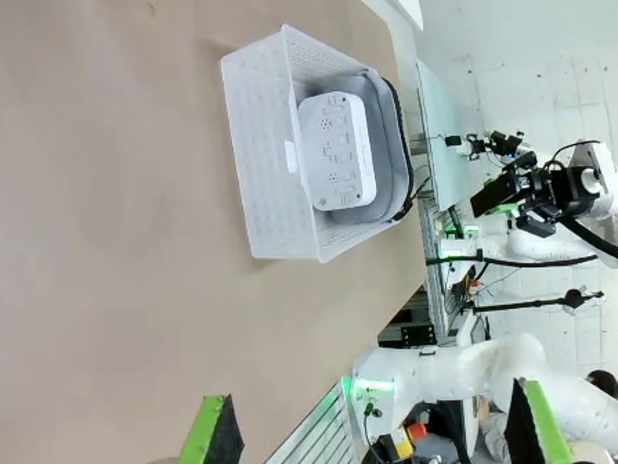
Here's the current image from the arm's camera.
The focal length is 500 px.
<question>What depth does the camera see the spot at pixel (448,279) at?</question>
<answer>The camera is 2.077 m from the spot at pixel (448,279).</answer>
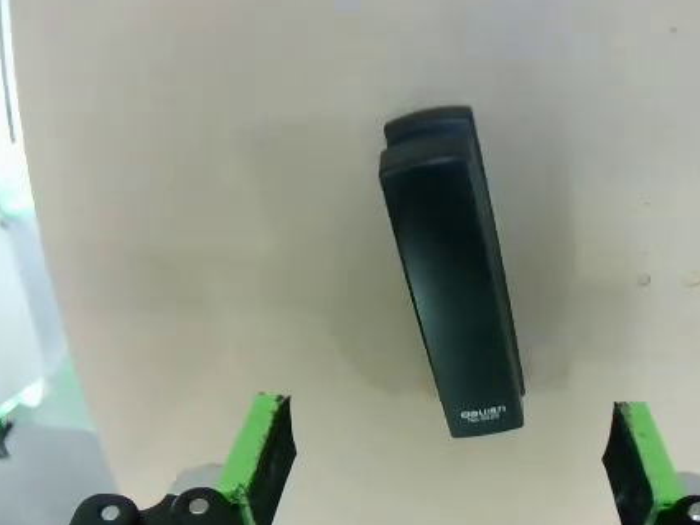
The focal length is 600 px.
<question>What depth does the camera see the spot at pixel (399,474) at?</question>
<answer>The camera is 0.266 m from the spot at pixel (399,474).</answer>
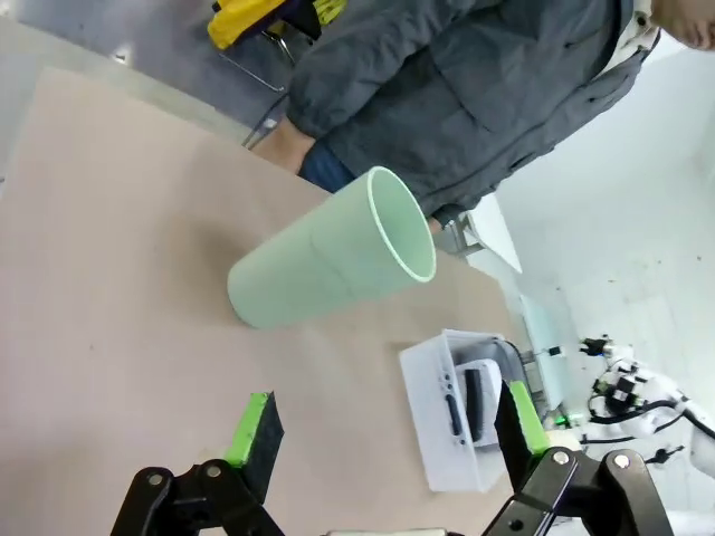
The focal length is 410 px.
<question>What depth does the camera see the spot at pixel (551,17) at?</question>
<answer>The camera is 0.449 m from the spot at pixel (551,17).</answer>
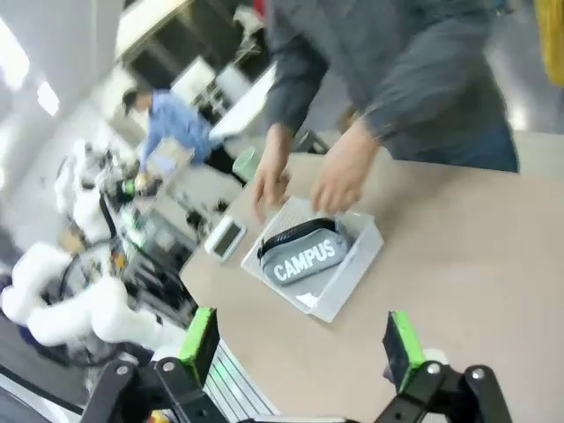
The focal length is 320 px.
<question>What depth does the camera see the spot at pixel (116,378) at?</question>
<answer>The camera is 0.082 m from the spot at pixel (116,378).</answer>
